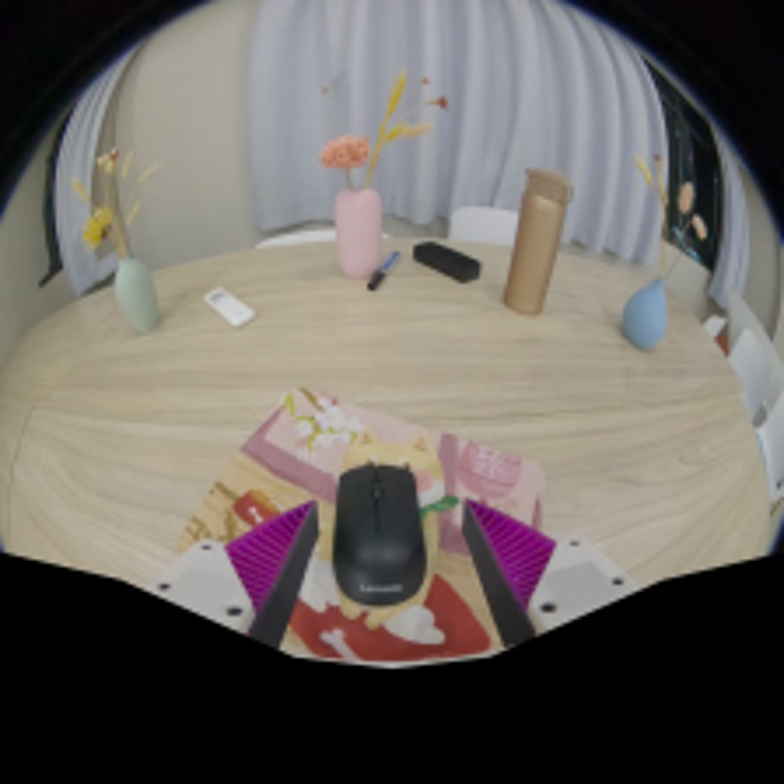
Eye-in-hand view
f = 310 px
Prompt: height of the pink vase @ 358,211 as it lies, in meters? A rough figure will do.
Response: 0.14

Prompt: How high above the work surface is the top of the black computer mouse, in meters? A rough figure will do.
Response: 0.04

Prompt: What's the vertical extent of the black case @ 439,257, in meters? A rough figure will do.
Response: 0.03

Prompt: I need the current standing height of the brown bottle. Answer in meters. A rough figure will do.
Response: 0.21

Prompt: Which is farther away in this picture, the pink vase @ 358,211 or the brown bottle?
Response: pink vase

